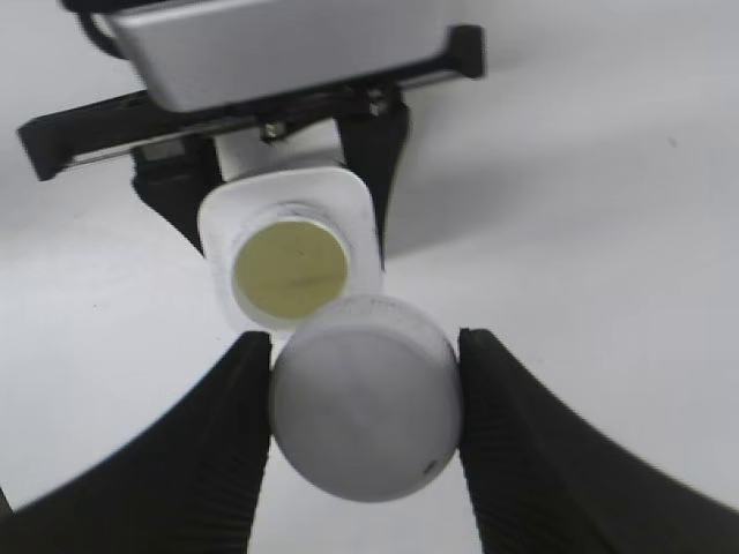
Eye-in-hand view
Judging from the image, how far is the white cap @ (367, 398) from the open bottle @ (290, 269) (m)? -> Best guess: 0.064m.
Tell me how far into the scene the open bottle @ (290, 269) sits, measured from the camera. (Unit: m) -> 0.163m from the camera.
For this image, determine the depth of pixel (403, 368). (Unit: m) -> It's roughly 0.105m from the lens.
